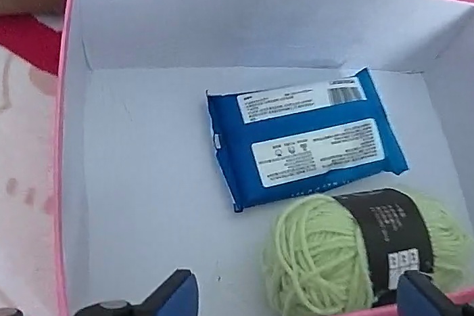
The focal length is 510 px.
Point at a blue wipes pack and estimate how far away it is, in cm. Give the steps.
Position in the image: (285, 143)
Edge pixels: (216, 155), (385, 115)
Size in pixels = √((385 - 216)² + (155 - 115)²) = 174 px
Actual size ≈ 11.9 cm
Distance = focal length · actual size / size in pixels = 510 · 11.9 / 174 = 34.9 cm
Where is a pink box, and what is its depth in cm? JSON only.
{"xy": [161, 30], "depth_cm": 30.3}
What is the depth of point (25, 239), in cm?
27.0
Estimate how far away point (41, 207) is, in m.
0.28
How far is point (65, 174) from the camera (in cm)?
20.4
